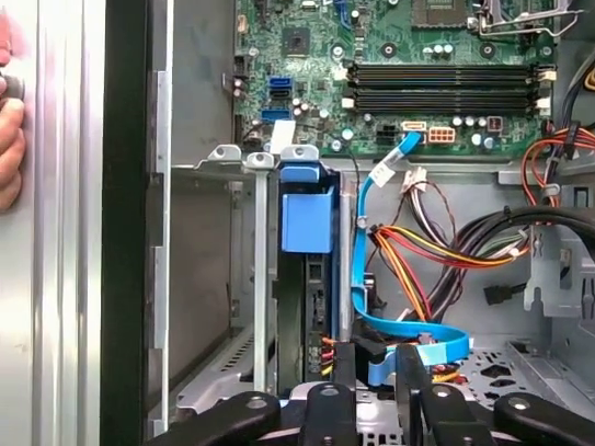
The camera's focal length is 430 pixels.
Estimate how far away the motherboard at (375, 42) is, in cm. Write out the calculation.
True span ~ 24.3 cm
Opposite edges: (236, 42), (553, 42)
Apparent span = 553 - 236 = 317 px
Distance = focal length * true span / apparent span = 430 * 24.3 / 317 = 33.0 cm
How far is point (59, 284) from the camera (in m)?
0.365
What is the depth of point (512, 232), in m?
0.321
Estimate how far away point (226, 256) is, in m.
0.338
